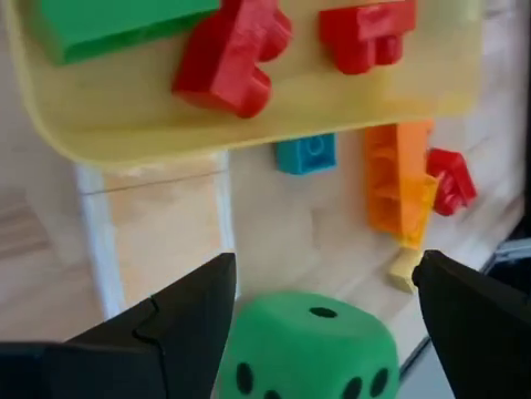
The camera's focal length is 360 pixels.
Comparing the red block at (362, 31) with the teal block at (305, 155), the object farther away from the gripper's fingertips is the red block.
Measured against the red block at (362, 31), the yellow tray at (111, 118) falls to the left in the image.
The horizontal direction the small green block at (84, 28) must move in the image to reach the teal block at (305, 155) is right.
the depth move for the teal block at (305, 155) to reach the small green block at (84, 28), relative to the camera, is closer
